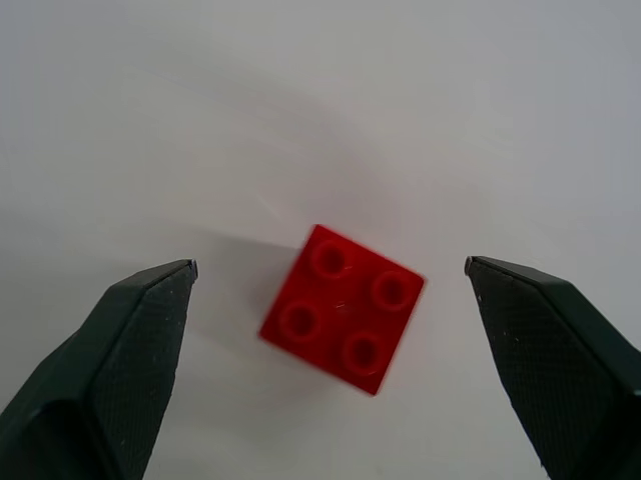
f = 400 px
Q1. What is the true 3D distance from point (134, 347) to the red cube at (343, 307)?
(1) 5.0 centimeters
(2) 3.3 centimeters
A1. 1

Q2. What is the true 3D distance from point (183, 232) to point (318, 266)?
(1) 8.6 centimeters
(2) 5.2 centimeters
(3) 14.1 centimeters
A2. 2

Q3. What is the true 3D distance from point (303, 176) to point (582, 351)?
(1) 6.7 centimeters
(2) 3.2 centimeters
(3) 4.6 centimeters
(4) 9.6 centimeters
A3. 4

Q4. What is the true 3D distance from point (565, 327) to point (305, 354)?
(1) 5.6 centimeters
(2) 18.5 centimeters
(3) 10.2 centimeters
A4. 1

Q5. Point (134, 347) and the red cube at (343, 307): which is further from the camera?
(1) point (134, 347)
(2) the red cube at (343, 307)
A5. 2

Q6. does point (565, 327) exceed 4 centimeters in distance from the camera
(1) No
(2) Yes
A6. 2

